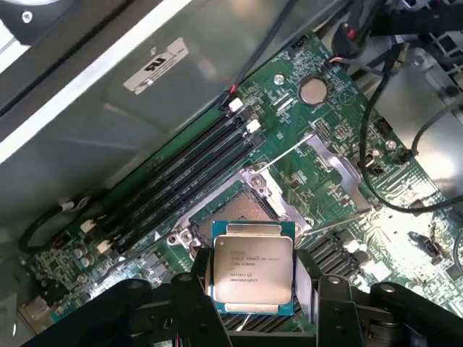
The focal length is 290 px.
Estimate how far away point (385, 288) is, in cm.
9.7
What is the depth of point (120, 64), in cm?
8.0
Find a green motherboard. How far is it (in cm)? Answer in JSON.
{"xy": [182, 173], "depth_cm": 23.1}
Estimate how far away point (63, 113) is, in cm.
8.1
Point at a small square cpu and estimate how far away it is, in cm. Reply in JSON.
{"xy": [253, 264], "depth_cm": 13.6}
